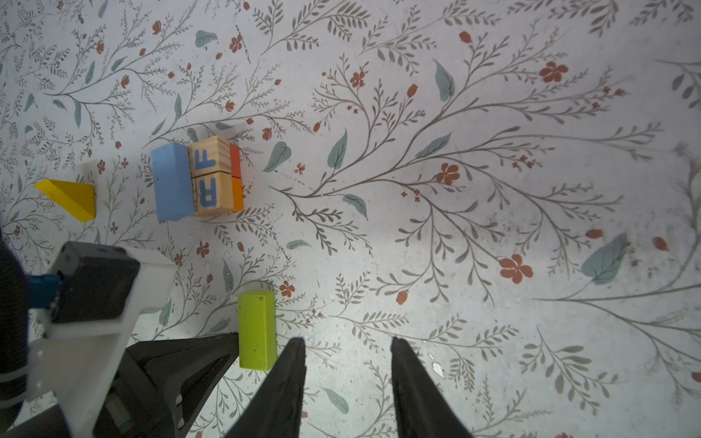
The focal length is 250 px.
| the smooth light blue block at column 169, row 157 L/R of the gripper | Left. |
| lateral correction for the yellow block at column 74, row 195 | 13.0 inches left. |
| fingertips → the lime green block at column 256, row 338 | 5.9 inches. |
| TCP advance needed to reach the yellow block at column 74, row 195 | 8.5 inches. |
| tool-frame up/down offset to the smooth light blue block at column 169, row 157 | 1.3 inches up. |
